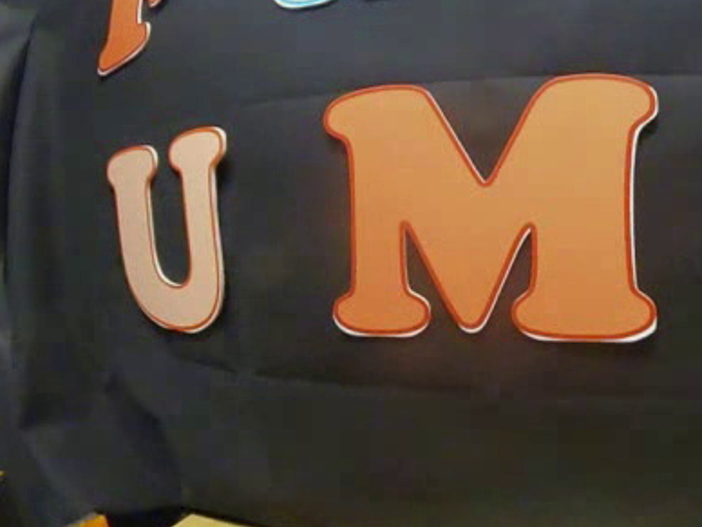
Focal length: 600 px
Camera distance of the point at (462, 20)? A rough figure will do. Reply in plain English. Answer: The camera is separated from the point at (462, 20) by 59 centimetres.
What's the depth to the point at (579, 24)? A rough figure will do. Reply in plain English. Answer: Relative to the camera, the point at (579, 24) sits at a depth of 53 centimetres.
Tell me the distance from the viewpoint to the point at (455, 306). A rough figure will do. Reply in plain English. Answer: The camera sees the point at (455, 306) at a depth of 62 centimetres.
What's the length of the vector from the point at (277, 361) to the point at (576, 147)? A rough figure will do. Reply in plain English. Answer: Going straight from the point at (277, 361) to the point at (576, 147) covers 47 centimetres.
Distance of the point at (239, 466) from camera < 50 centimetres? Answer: No
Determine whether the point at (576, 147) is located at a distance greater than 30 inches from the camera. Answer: No
